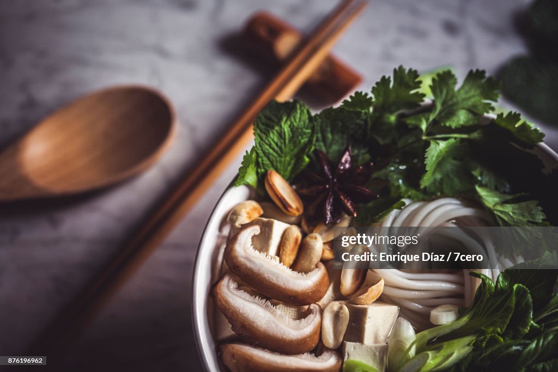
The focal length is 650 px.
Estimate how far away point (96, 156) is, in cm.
34.1
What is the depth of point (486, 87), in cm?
25.6
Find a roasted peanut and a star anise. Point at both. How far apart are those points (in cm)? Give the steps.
Roasted peanut: pixel (283, 194), depth ≈ 24.4 cm
Star anise: pixel (335, 188), depth ≈ 25.4 cm
Gap in the image plane ≈ 2.1 cm
Depth gap = 25.4 − 24.4 = 1.0 cm
Total distance = √(gap in the image plane² + depth gap²) = √(2.1² + 1.0²) = 2.3 cm
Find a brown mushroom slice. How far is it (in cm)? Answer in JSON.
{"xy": [266, 320], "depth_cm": 22.1}
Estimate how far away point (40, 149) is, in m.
0.338
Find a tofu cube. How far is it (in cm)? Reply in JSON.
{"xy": [370, 322], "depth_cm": 22.8}
